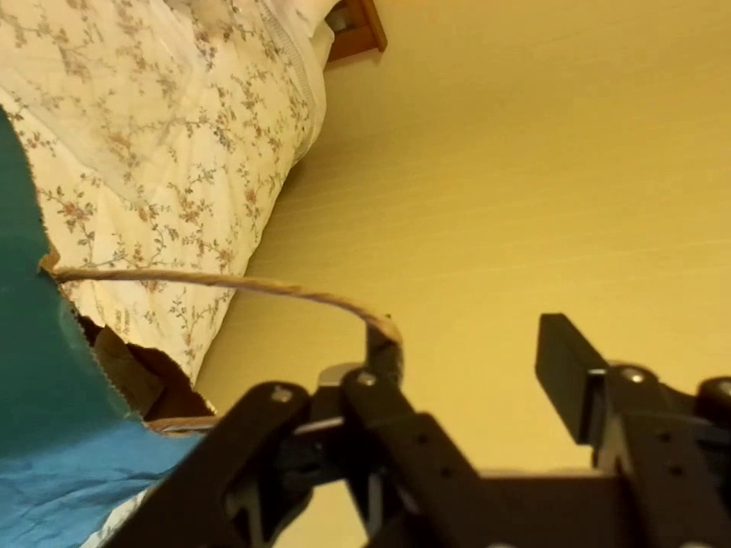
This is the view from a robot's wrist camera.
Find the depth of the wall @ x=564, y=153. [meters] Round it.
I'd estimate 1.34 m.
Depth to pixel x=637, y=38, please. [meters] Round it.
The depth is 1.48 m.
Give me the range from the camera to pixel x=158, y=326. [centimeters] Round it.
It's about 82 cm away.
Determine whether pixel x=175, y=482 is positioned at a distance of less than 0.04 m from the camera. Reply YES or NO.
NO
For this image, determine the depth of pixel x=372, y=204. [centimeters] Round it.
About 146 cm from the camera.
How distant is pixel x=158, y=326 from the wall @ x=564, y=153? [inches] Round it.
Around 40 in.
